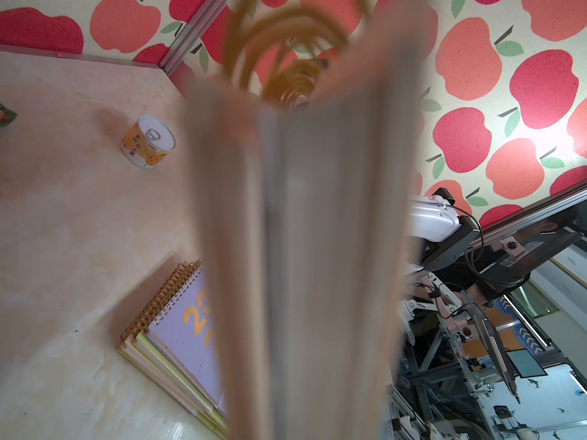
The distance from the camera to the surface at <450, 212> comes out to forty-one centimetres.
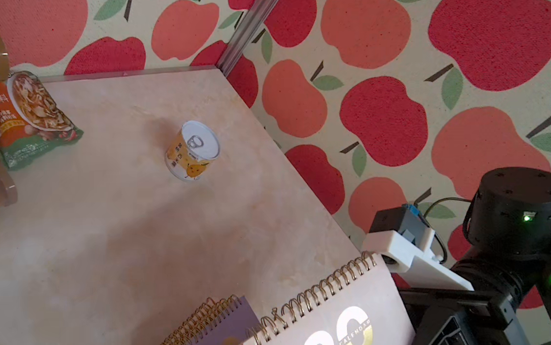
The distance from the camera to the surface at <219, 91> comes out to seventy-eight centimetres.
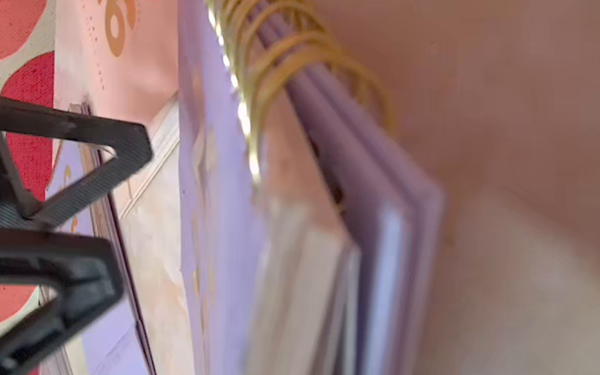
The distance from the camera to the surface at <47, 93> comes out to fifty-three centimetres.
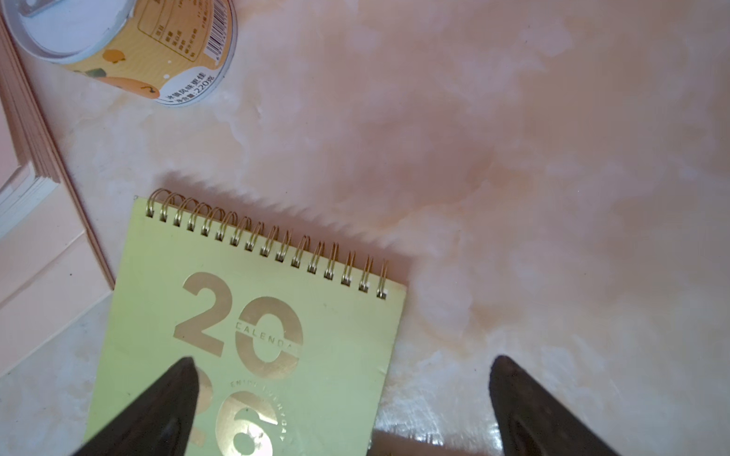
The distance from the camera to the surface at <396, 337> comes out to sixteen centimetres.
